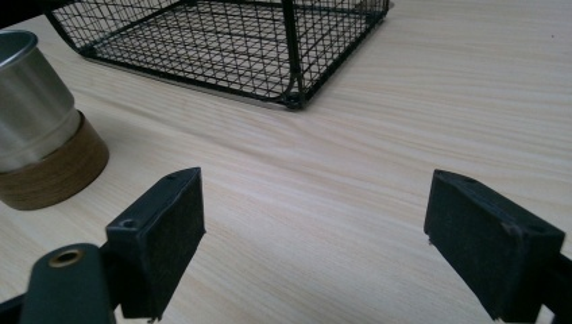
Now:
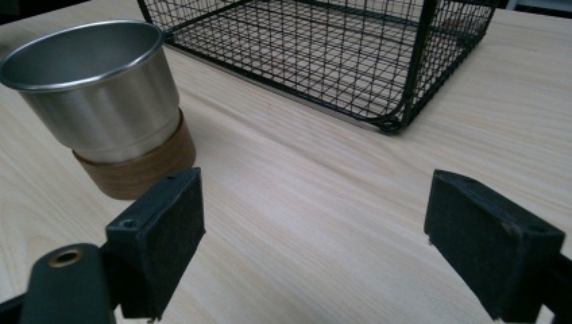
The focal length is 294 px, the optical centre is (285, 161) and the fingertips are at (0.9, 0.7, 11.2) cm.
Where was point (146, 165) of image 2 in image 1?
[44, 170]
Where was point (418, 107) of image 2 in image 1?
[321, 82]
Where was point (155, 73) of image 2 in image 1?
[31, 72]
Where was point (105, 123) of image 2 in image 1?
out of view
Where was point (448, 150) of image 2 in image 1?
[348, 116]
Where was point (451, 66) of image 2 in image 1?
[355, 42]
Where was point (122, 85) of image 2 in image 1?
out of view
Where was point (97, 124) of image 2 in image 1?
out of view
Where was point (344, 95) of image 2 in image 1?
[254, 81]
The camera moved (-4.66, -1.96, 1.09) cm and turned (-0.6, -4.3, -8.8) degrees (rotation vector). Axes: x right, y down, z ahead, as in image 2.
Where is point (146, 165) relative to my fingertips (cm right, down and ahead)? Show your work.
In image 1: (44, 170)
Lens distortion: small
With the camera's turn undone = (44, 170) rotated by (0.6, 4.3, 8.8) degrees = (80, 133)
Shift in x = 80 − 146 = -66 px
Pixels from centre = 80 − 285 = -205 px
Depth = (focal length × move right − pixels from centre × move ahead) ÷ shift = (294 × (-4.66) − (-205) × 1.09) ÷ (-66) = (-1370.04 − (-223.45)) ÷ (-66) = -1146.59 ÷ (-66) = 17.4 cm
Right of the camera = (x − centre x) × depth ÷ focal length = (146 − 285) × 17.4 ÷ 294 = -8.2 cm
Down from the camera = (y − centre y) × depth ÷ focal length = (165 − 161) × 17.4 ÷ 294 = 0.2 cm
Offset = (right, down, depth) − fingertips = (-8.2, 0.2, 17.4) − (0.9, 0.7, 11.2) = (-9.1, -0.5, 6.2) cm
Between the fingers? no
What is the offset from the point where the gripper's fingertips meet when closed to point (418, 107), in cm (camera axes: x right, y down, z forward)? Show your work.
In image 1: (321, 82)
Lens distortion: small
With the camera's turn undone = (321, 82) rotated by (0.6, 4.3, 8.8) degrees = (356, 86)
Shift in x = 356 − 418 = -62 px
Pixels from centre = 356 − 285 = 71 px
Depth = (focal length × move right − pixels from centre × move ahead) ÷ shift = (294 × (-4.66) − 71 × 1.09) ÷ (-62) = (-1370.04 − 77.39) ÷ (-62) = -1447.43 ÷ (-62) = 23.3 cm
Right of the camera ≈ 10.7 cm
Down from the camera ≈ -4.4 cm
Offset = (right, down, depth) − fingertips = (10.7, -4.4, 23.3) − (0.9, 0.7, 11.2) = (9.8, -5.1, 12.1) cm
Between the fingers? no
